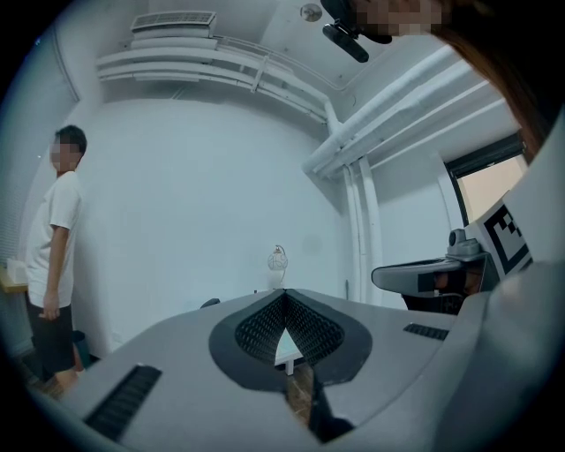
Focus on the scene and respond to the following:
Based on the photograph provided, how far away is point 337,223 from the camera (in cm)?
144.1

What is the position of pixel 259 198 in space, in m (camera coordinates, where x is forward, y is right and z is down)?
(1.081, -0.196, -0.226)

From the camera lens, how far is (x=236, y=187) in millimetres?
1005

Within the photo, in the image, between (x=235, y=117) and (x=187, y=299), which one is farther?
(x=235, y=117)

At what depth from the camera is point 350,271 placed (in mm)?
1322

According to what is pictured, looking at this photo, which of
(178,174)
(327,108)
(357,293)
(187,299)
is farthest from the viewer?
(327,108)

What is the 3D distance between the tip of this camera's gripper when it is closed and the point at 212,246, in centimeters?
89.6

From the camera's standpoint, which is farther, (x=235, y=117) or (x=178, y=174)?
(x=235, y=117)

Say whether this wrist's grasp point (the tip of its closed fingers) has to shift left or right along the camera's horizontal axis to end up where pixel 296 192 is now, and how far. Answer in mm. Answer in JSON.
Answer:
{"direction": "right", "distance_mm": 114}

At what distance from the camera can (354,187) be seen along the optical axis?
1.125 meters

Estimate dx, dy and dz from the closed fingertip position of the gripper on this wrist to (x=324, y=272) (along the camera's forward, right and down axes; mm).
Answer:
(1118, 390, 406)

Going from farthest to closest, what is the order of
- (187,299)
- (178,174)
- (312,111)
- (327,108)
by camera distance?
(312,111)
(327,108)
(178,174)
(187,299)

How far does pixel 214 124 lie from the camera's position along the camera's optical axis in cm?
101.4

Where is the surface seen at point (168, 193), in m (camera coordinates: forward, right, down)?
(0.763, -0.824, -0.226)

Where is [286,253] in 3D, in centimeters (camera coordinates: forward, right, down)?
(108.7, 2.4, 23.6)

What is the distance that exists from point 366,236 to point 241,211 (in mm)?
1033

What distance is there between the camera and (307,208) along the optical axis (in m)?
1.287

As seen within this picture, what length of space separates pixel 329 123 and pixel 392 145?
26.25 inches

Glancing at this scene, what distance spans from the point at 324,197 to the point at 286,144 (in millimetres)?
731

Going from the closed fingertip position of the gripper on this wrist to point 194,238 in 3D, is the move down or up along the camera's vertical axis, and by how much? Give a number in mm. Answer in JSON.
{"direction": "down", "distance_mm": 38}

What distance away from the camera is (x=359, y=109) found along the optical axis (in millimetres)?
698

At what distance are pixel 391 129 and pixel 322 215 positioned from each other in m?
0.997

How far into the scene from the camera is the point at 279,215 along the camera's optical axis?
1129mm

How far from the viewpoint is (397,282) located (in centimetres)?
11.7

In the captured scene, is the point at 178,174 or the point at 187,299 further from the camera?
the point at 178,174

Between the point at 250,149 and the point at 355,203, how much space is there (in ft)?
3.559

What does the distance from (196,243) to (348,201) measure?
1.296 meters
